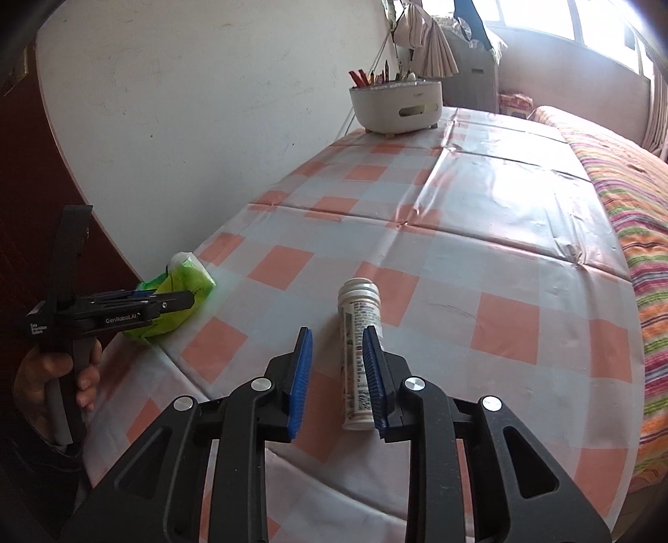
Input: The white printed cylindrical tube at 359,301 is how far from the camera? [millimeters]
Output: About 166 millimeters
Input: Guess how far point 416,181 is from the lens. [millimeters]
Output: About 340 millimeters
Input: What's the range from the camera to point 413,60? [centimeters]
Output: About 111.4 centimeters
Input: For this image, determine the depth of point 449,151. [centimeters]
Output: About 39.7 centimeters
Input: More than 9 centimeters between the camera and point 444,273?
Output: Yes
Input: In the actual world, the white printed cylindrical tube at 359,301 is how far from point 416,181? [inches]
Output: About 9.9 inches
